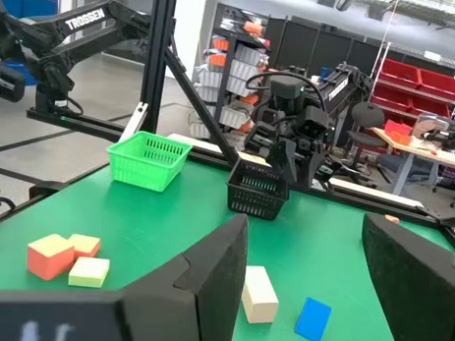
(1) Is the fingertip distance to the black basket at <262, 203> shorter than 700 millimetres? Yes or no?
Solution: Yes
(2) By how much should the gripper move forward to bring its tips level with the blue block at <316, 312>?
Solution: Approx. 178 millimetres
(3) How far in front of the tool tip does the yellow block at <87, 274> sit along the gripper's pointing direction, ignoring sideways offset?
Solution: Approx. 166 millimetres
(4) distance left right from fingers to the blue block at <316, 312>?
Solution: 37 millimetres right
(5) Which way and how far, horizontally and vertically, to line the fingers up with the yellow block at <87, 274>?
Solution: 199 millimetres left, 154 millimetres down
